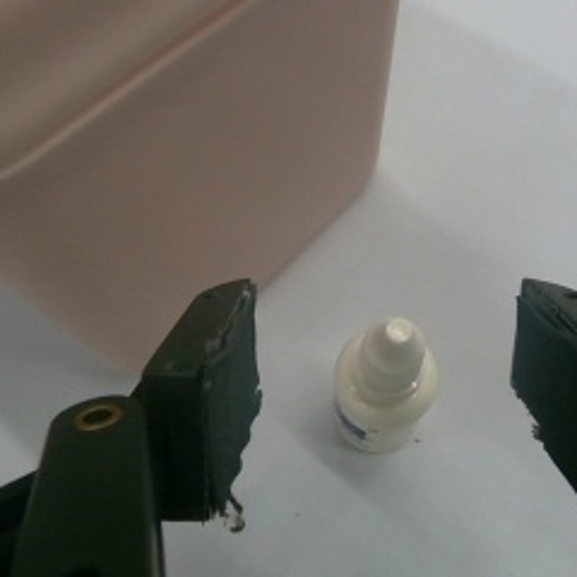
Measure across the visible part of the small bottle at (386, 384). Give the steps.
True size ~ 2.9 cm
Edge pixels: (335, 384), (436, 384)
Apparent size = 436 - 335 = 101 px
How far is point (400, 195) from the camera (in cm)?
24.4
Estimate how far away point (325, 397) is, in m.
0.20
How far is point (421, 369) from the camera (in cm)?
14.7
